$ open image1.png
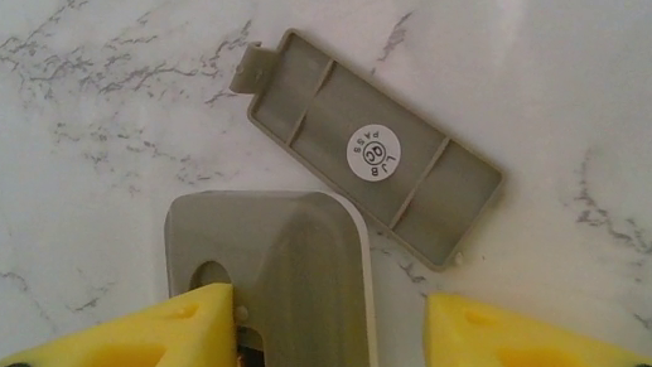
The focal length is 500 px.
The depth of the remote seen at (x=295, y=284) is 8.8 cm.
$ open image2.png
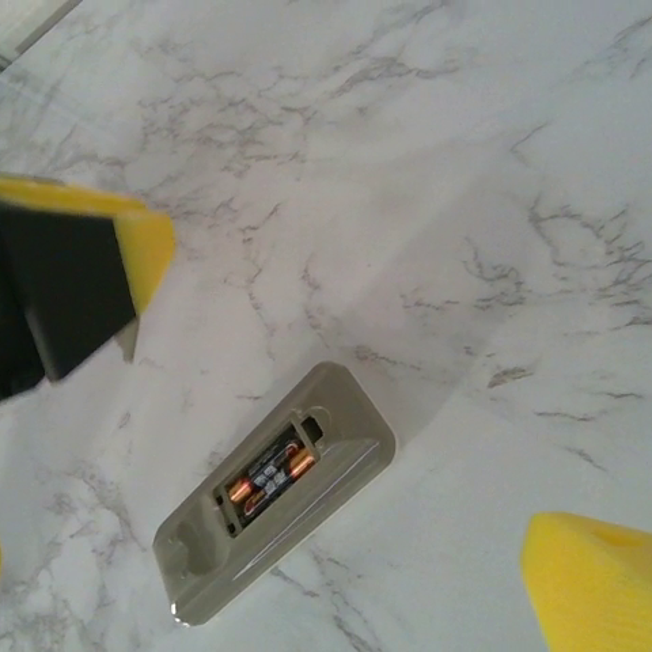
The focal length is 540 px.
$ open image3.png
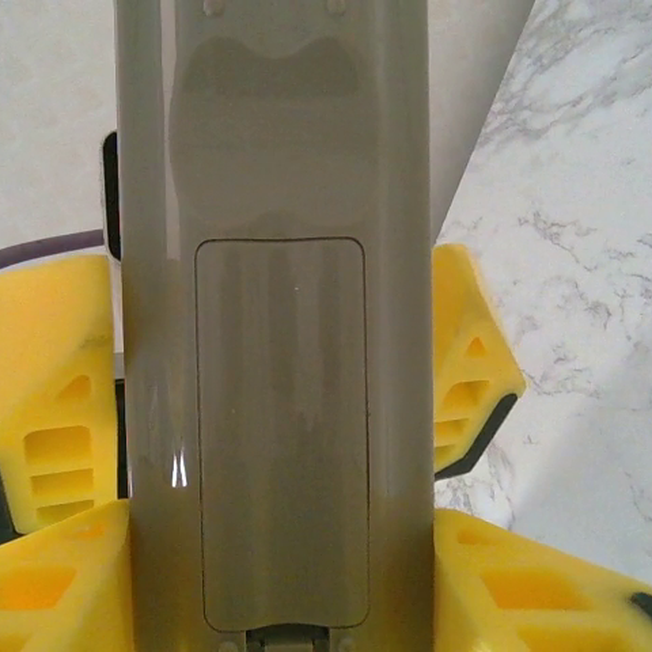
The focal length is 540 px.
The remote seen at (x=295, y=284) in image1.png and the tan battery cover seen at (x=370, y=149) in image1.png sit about 3.0 cm from each other.
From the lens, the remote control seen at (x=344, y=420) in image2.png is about 19.8 cm away.
